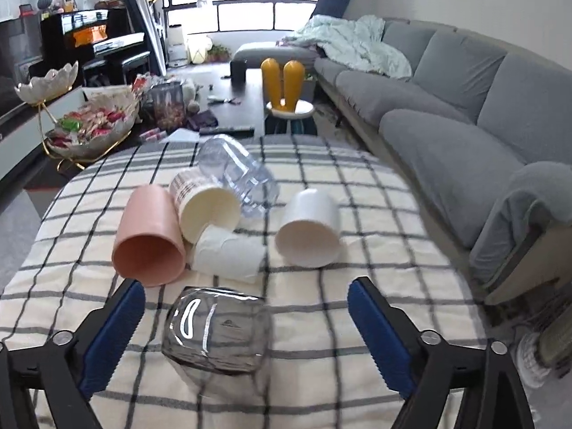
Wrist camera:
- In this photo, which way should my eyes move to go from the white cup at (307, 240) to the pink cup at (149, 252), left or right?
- left
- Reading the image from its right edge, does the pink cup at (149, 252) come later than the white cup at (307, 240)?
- yes
